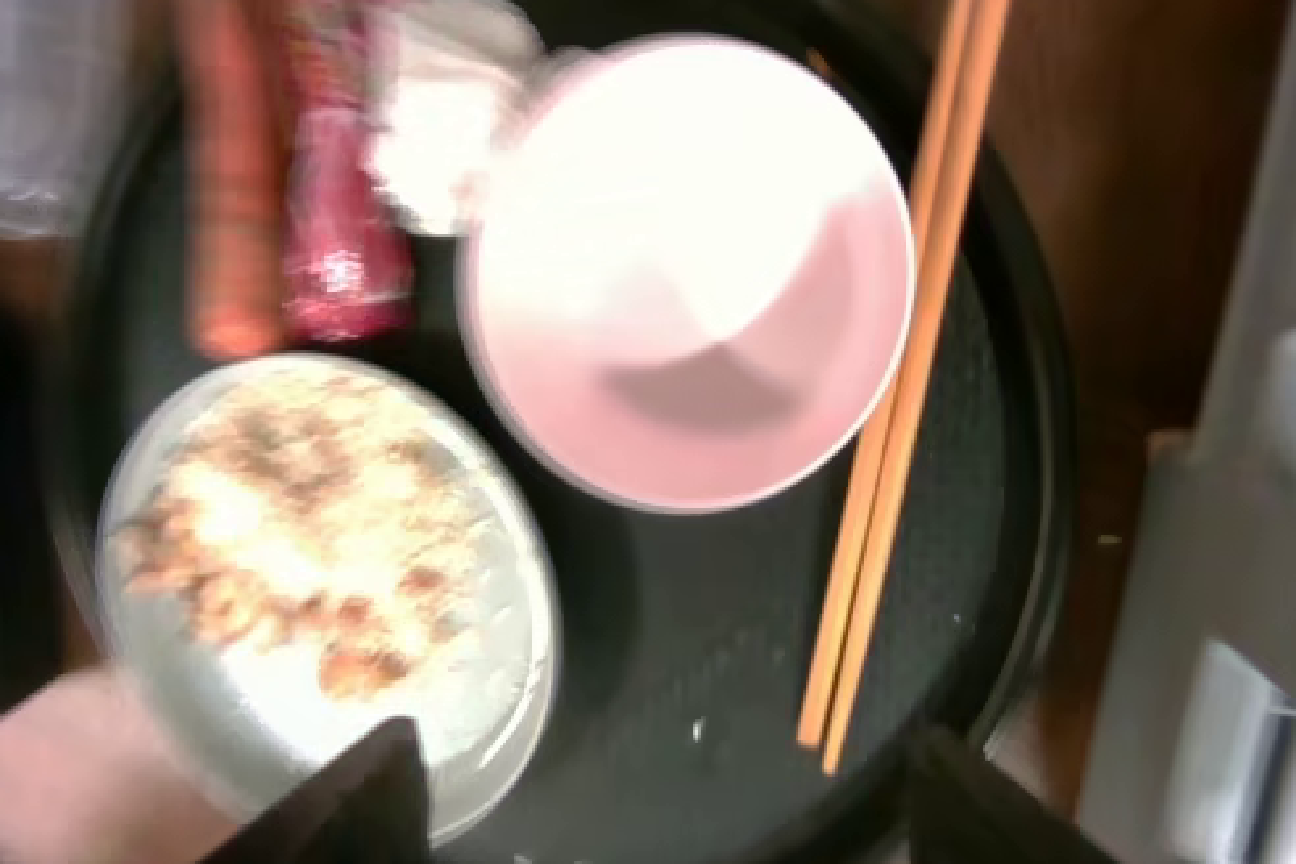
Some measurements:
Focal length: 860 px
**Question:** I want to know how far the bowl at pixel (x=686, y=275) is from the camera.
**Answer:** 27.0 centimeters.

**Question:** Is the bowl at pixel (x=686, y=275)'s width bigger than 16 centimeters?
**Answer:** No.

